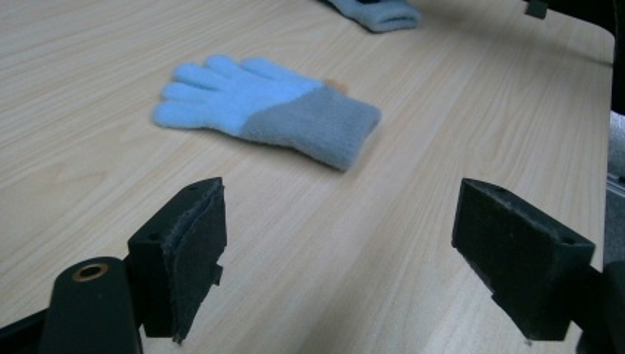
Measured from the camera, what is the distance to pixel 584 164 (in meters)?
0.209

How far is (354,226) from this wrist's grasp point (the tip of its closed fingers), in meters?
0.053

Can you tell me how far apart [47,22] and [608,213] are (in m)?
0.423

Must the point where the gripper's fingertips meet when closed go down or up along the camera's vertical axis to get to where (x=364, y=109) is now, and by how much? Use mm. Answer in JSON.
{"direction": "up", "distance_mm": 49}

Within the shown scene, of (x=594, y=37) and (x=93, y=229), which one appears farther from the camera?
(x=594, y=37)

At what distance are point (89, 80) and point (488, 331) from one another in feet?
0.881

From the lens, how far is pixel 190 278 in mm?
71

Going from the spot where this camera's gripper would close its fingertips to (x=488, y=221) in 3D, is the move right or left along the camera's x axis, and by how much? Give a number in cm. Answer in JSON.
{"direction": "right", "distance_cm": 3.6}

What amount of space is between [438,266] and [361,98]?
0.126 m

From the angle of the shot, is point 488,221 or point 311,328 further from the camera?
point 311,328

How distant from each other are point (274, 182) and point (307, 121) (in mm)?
39

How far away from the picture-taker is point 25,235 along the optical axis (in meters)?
0.142

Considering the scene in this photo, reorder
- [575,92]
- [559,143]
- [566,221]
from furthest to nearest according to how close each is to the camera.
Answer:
[575,92]
[559,143]
[566,221]

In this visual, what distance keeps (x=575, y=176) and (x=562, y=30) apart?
225mm

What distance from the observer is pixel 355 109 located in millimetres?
196

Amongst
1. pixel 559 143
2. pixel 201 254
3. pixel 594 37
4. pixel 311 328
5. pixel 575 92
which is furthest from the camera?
pixel 594 37

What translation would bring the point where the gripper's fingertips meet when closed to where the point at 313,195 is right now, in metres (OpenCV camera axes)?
(-0.009, 0.002, 0.058)

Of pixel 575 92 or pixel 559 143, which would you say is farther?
pixel 575 92

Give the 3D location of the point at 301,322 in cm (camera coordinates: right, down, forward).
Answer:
(-0.5, 6.0, 13.2)

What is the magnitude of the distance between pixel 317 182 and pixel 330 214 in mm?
21

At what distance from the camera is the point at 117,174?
0.167 meters

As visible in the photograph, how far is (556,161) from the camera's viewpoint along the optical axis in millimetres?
208

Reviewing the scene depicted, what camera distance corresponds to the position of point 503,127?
223 mm

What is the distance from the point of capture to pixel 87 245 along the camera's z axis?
142 millimetres

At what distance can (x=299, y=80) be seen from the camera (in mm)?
217

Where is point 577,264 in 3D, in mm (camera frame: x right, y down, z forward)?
(53, 18, 64)

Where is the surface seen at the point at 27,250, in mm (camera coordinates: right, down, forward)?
(-124, 32, 138)
